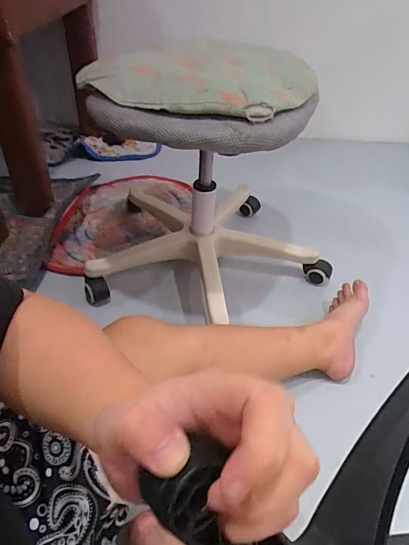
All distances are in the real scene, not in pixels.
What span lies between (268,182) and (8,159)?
2.512 feet

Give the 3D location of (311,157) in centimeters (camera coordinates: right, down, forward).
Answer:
(34.4, -37.0, 123.2)

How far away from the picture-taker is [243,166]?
1229 mm

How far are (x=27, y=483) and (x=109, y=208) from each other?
0.78 meters

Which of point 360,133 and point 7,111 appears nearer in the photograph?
point 7,111

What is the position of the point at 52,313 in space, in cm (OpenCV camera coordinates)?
(-12.3, 3.3, 30.9)

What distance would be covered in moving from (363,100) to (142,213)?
2.498 feet

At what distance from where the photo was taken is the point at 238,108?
50.6 centimetres

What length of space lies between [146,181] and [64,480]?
35.87 inches

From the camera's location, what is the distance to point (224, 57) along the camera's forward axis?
0.65 meters

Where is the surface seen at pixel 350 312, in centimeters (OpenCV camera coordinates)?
(27.2, 7.5, 71.3)

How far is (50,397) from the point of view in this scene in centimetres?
24.0

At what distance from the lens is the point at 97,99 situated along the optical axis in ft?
1.83

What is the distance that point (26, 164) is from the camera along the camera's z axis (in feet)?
3.43

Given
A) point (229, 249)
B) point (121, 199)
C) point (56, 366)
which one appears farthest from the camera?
point (121, 199)

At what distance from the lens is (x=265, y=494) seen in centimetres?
14.0

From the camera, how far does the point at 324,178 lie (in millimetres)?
1210

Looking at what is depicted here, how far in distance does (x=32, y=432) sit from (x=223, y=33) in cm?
70.2

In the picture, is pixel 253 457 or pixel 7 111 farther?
pixel 7 111

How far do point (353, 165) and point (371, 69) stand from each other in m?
0.27

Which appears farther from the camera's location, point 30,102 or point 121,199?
point 121,199

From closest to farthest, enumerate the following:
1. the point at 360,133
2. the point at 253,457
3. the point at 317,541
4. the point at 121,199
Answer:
the point at 253,457, the point at 317,541, the point at 121,199, the point at 360,133

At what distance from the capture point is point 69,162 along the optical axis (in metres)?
1.28
